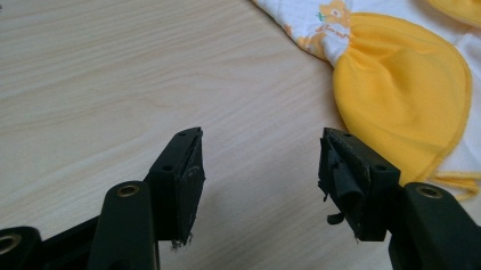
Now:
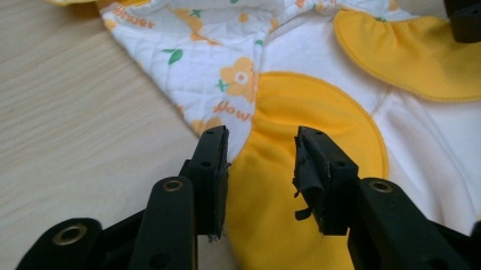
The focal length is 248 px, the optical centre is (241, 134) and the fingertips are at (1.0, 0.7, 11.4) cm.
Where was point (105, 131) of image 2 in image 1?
[228, 40]
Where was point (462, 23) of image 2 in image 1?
out of view
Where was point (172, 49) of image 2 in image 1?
out of view
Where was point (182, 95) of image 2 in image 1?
[291, 18]
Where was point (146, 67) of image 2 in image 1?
[260, 0]
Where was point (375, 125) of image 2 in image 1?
[457, 48]
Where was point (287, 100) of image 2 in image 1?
[376, 30]
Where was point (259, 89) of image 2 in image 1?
[351, 21]
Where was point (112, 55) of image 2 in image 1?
out of view
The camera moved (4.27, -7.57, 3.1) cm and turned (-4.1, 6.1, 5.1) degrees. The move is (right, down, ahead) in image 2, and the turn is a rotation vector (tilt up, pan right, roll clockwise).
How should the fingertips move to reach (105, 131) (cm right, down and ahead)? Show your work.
Match in image 1: (228, 40)
Lens distortion: small
Without the rotation = (228, 40) rotated by (4.1, -6.1, -5.1) degrees = (191, 20)
Shift in y = 20 - 131 = -111 px
Pixels from centre = 20 - 134 = -114 px
Depth = (focal length * move down - pixels from centre * move ahead) / shift = (248 * (-7.57) - (-114) * 3.1) / (-111) = (-1877.36 - (-353.4)) / (-111) = -1523.96 / (-111) = 13.7 cm
Right of the camera = (x - centre x) * depth / focal length = (105 - 241) * 13.7 / 248 = -7.5 cm
Down from the camera = (y - centre y) * depth / focal length = (131 - 134) * 13.7 / 248 = -0.2 cm
Offset = (right, down, depth) - fingertips = (-7.5, -0.2, 13.7) - (1.0, 0.7, 11.4) = (-8.5, -0.9, 2.3) cm
If I closed now, would that point be between the fingertips? no
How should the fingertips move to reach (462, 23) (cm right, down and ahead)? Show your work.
Match in image 1: out of view, so can't triangulate
Depth by eye: about 15.5 cm
Right of the camera = (x - centre x) * depth / focal length = (462 - 241) * 15.5 / 248 = 13.8 cm
Down from the camera = (y - centre y) * depth / focal length = (23 - 134) * 15.5 / 248 = -6.9 cm
Offset = (right, down, depth) - fingertips = (13.8, -6.9, 15.5) - (1.0, 0.7, 11.4) = (12.8, -7.6, 4.1) cm
If I closed now, would that point be between the fingertips? no
